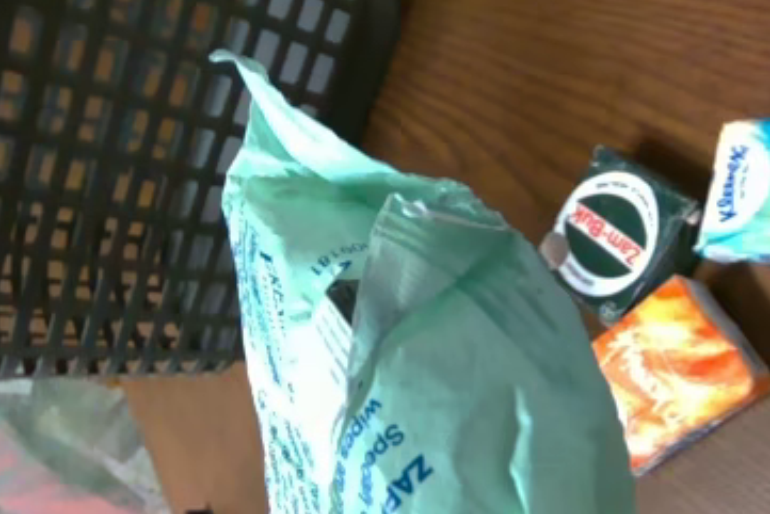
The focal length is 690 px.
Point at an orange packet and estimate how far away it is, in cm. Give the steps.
Position in the image: (683, 367)
Edges: (630, 313), (707, 430)
Size in the image = √((707 − 630)² + (430 − 313)²) = 140 px
Physical size ≈ 5.3 cm
Depth = focal length × physical size ÷ size in the image = 690 × 5.3 ÷ 140 = 26.1 cm
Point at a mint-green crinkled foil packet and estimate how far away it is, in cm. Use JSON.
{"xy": [446, 463], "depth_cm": 6.3}
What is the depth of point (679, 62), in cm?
31.6
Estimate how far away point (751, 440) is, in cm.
26.7
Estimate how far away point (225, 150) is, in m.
0.47
